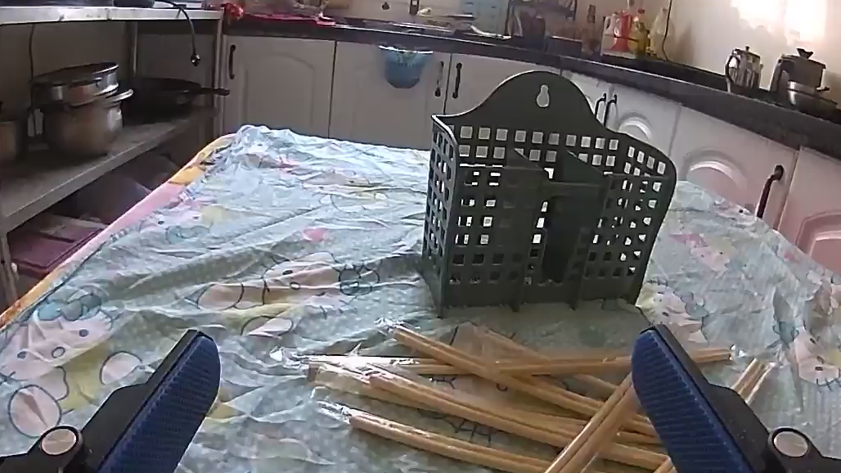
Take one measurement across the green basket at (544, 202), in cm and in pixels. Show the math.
Actual size: about 17.7 cm
Edges: (542, 71), (551, 301)
Size in the image = sqrt((551 - 542)^2 + (301 - 71)^2) = 230 px
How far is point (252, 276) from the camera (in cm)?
35.2
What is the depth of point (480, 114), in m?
0.38
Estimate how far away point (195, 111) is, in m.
1.57
